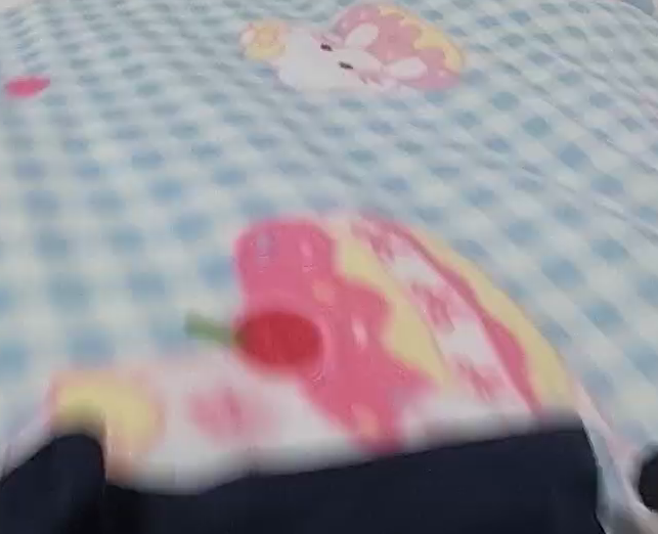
the point at x=641, y=446 vs the point at x=270, y=63 farther ... The point at x=270, y=63.
camera-to-point at x=521, y=134 distance ... 37 centimeters.
the point at x=609, y=318 depth value ... 26 centimeters.
Euclidean the point at x=270, y=63–the point at x=609, y=318 ... 28 centimeters.
real distance the point at x=521, y=134 to the point at x=468, y=205 ... 9 centimeters.
